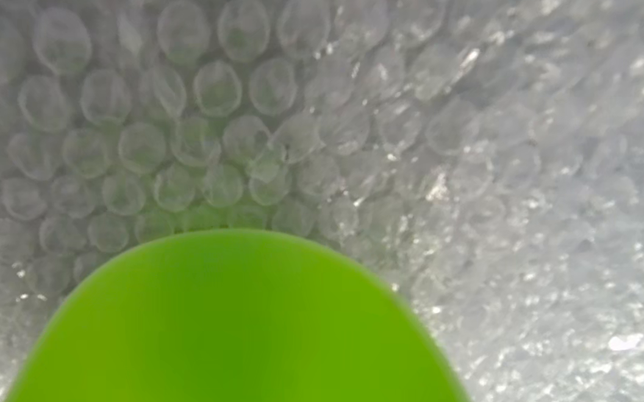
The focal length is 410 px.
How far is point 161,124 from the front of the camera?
78 millimetres

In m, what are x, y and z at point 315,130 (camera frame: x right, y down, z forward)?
(-0.002, -0.013, 0.088)

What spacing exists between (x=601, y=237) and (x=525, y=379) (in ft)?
0.155

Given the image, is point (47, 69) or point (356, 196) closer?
point (47, 69)

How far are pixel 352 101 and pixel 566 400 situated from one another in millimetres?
124

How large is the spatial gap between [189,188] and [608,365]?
138 millimetres

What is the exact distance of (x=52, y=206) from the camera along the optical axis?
0.078m

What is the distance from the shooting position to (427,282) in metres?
0.113

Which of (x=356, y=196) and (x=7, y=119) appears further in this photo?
(x=356, y=196)

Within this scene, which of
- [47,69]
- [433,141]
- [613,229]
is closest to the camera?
[47,69]

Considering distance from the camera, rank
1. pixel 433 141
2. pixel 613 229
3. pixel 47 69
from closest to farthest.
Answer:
pixel 47 69, pixel 433 141, pixel 613 229

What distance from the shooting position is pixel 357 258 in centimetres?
10.4

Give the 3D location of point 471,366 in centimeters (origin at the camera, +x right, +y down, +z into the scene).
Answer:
(4.3, 4.7, 13.1)

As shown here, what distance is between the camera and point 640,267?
0.421ft

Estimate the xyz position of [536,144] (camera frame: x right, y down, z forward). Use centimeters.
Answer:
(4.4, -1.1, 10.3)

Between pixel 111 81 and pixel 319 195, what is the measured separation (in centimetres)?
4.8

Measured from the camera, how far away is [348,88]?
8.6 centimetres

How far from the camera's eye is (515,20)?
0.090 metres

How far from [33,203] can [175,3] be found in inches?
1.88

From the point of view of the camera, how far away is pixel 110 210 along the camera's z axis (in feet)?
0.268

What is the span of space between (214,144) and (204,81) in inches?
0.46

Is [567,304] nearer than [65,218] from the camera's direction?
No

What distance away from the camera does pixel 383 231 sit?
4.03 inches
